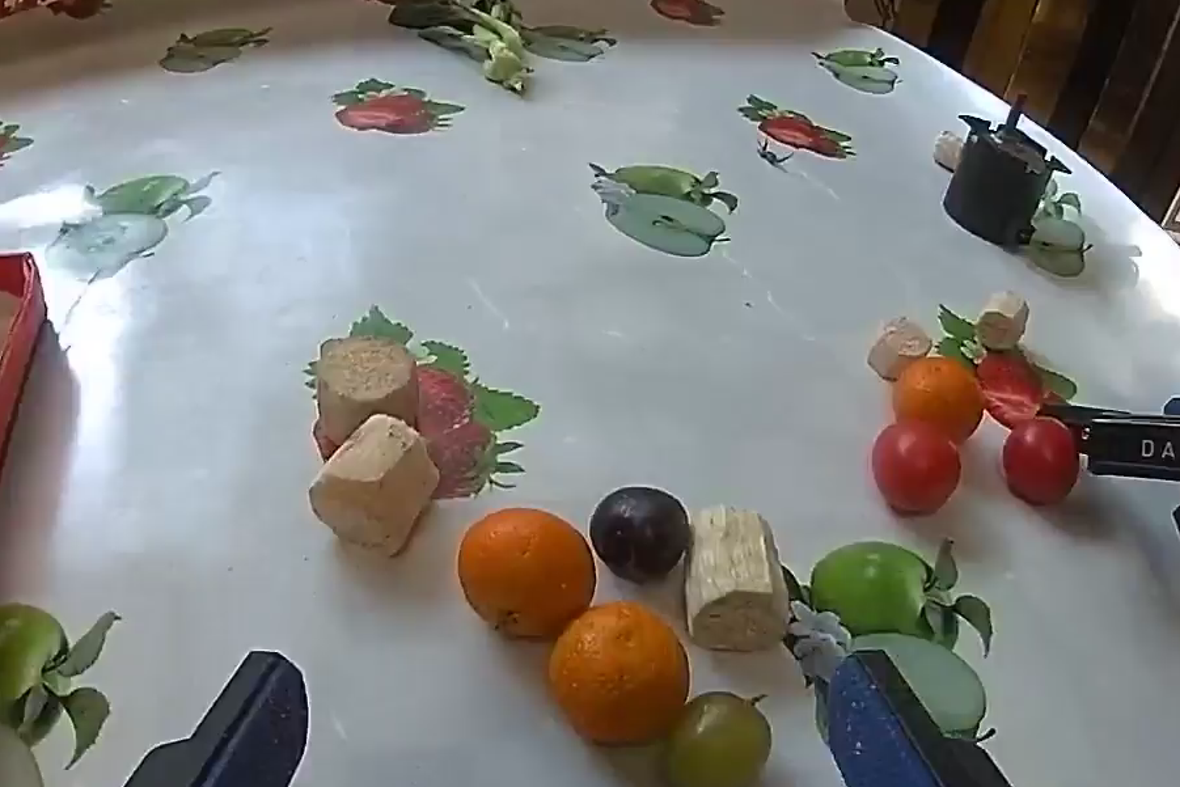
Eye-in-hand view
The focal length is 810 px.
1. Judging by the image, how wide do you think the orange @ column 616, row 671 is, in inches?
1.3 in
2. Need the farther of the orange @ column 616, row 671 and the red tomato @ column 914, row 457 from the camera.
The red tomato
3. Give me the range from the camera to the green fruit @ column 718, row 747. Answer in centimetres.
18.0 cm
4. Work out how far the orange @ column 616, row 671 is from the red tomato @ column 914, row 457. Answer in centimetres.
13.2 cm
